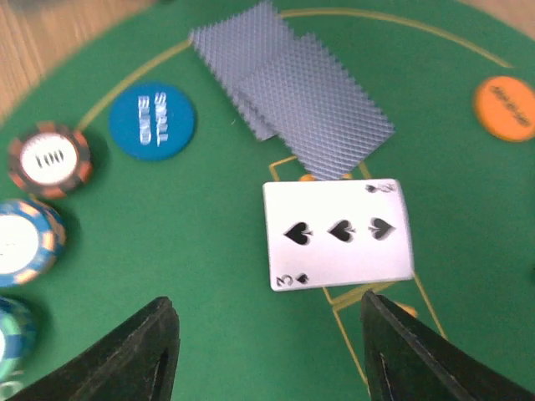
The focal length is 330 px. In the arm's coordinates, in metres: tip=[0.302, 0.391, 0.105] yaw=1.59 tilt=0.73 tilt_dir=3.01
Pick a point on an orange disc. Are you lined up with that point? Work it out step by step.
Orange disc: at (504, 100)
Spot straight below the gripper: (249, 302)
Error right in the image ≈ 0.178 m
Error up in the image ≈ 0.134 m
Image right, in the arm's axes = (cos(yaw), sin(yaw)) = (cos(1.59), sin(1.59)) = (-0.019, 1.000)
Image up, in the arm's axes = (-sin(yaw), cos(yaw)) = (-1.000, -0.019)
Move = error right · image right + error up · image up = 0.178 · (-0.019, 1.000) + 0.134 · (-1.000, -0.019) = (-0.137, 0.175) m
Goal = tip + move = (0.302, 0.391) + (-0.137, 0.175) = (0.165, 0.566) m
Distance to move = √((-0.137)² + 0.175²) = 0.222 m
Lined up (within 0.02 m)? 0.222 ≥ 0.02, so no
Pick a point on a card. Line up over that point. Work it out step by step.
Card: at (338, 233)
Spot straight below the gripper: (249, 302)
Error right in the image ≈ 0.051 m
Error up in the image ≈ 0.038 m
Image right, in the arm's axes = (cos(yaw), sin(yaw)) = (cos(1.59), sin(1.59)) = (-0.019, 1.000)
Image up, in the arm's axes = (-sin(yaw), cos(yaw)) = (-1.000, -0.019)
Move = error right · image right + error up · image up = 0.051 · (-0.019, 1.000) + 0.038 · (-1.000, -0.019) = (-0.039, 0.050) m
Goal = tip + move = (0.302, 0.391) + (-0.039, 0.050) = (0.263, 0.441) m
Distance to move = √((-0.039)² + 0.050²) = 0.063 m
Already lined up (within 0.02 m)? 0.063 ≥ 0.02, so no
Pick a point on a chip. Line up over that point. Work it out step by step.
Chip: at (51, 158)
Spot straight below the gripper: (249, 302)
Error right in the image ≈ -0.105 m
Error up in the image ≈ 0.074 m
Image right, in the arm's axes = (cos(yaw), sin(yaw)) = (cos(1.59), sin(1.59)) = (-0.019, 1.000)
Image up, in the arm's axes = (-sin(yaw), cos(yaw)) = (-1.000, -0.019)
Move = error right · image right + error up · image up = -0.105 · (-0.019, 1.000) + 0.074 · (-1.000, -0.019) = (-0.072, -0.106) m
Goal = tip + move = (0.302, 0.391) + (-0.072, -0.106) = (0.230, 0.285) m
Distance to move = √((-0.072)² + (-0.106)²) = 0.128 m
Already lined up (within 0.02 m)? 0.128 ≥ 0.02, so no
